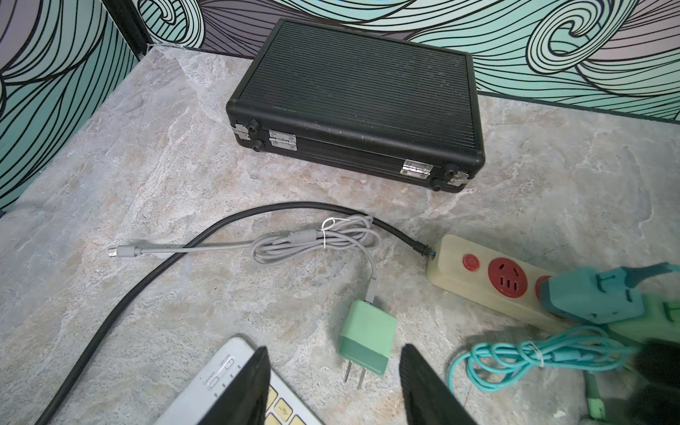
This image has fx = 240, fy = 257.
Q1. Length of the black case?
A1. 29.7 centimetres

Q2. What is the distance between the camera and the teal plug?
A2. 18.2 centimetres

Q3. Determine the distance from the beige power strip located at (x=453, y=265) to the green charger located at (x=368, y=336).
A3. 10.8 centimetres

